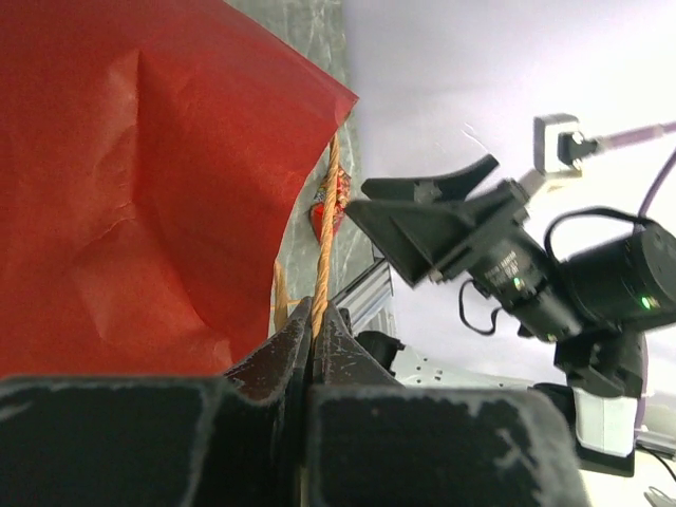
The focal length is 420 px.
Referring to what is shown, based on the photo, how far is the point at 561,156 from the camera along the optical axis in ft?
0.98

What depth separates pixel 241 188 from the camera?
0.16 meters

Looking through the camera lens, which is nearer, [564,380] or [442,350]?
[564,380]

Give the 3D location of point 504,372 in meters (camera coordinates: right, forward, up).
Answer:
(0.362, 0.889, -0.251)

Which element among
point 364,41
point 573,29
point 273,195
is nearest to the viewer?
point 273,195

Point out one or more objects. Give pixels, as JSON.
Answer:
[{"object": "red wall", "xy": [136, 179]}]

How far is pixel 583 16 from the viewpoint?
1.890 feet

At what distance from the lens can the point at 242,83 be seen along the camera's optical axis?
0.16 metres

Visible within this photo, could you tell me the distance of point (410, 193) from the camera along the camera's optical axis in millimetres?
378

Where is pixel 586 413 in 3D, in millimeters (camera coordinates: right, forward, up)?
(269, 440, -169)

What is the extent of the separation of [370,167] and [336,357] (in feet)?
2.58

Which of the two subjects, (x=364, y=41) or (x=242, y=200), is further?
(x=364, y=41)

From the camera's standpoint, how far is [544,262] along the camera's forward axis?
12.84 inches

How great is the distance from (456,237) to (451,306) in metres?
0.62

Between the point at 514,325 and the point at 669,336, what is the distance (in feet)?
0.82

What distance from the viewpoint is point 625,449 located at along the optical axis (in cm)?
45.0

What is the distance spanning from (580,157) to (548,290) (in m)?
0.10

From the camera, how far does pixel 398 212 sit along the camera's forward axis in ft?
1.00
